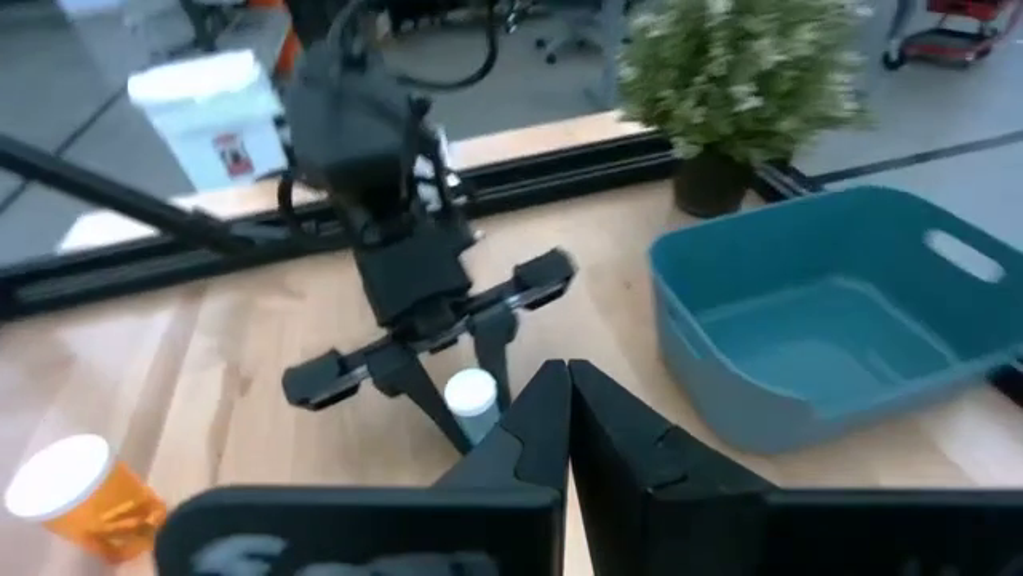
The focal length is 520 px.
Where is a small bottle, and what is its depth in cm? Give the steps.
Location: (470, 391)
Endpoints: (455, 415), (496, 389)
Span in the image = √((496 - 455)² + (415 - 389)²) = 49 px
Real span ≈ 2.4 cm
Distance = focal length × real span / span in the image = 520 × 2.4 / 49 = 25.5 cm
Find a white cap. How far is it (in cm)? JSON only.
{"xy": [66, 471], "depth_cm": 26.3}
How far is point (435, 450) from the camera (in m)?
0.327
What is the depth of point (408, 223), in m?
0.279
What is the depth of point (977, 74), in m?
2.597
